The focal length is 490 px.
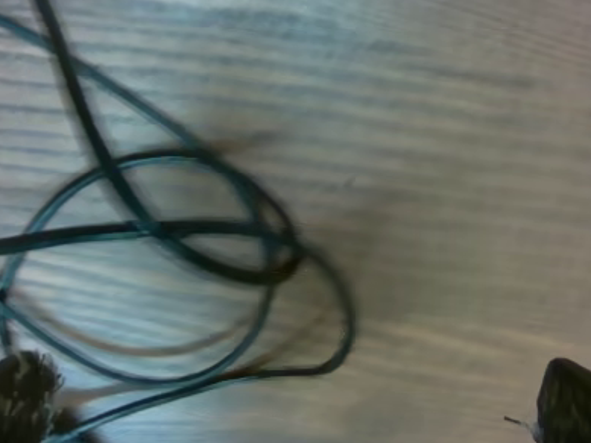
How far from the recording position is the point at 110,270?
215 millimetres

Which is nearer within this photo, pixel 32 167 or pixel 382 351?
pixel 32 167

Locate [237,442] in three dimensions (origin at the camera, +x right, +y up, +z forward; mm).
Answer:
(-28, -109, 248)

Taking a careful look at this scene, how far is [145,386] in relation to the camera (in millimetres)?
233

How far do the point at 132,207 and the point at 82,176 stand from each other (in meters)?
0.02

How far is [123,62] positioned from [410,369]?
192mm

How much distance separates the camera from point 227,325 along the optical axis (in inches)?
9.00

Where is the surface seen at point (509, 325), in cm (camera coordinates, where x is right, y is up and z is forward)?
(10.7, -5.2, 24.5)

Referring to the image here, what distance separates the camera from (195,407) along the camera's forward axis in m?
0.24

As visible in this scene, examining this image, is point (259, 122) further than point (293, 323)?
No

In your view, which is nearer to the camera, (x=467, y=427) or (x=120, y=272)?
(x=120, y=272)

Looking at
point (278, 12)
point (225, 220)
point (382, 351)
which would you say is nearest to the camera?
point (278, 12)

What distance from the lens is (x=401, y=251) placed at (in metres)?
0.23

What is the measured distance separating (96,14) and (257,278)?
0.13 metres

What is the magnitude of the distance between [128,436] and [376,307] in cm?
13.4

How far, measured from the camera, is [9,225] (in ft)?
0.67

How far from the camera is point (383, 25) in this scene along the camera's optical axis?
0.20m

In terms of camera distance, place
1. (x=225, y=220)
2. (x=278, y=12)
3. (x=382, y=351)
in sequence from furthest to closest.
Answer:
(x=382, y=351) > (x=225, y=220) > (x=278, y=12)

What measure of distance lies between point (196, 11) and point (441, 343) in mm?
188

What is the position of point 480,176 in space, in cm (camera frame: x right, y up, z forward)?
(8.4, 2.0, 22.0)

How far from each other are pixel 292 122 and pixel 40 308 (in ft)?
0.45

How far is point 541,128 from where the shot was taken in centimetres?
21.7

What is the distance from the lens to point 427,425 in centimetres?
25.7
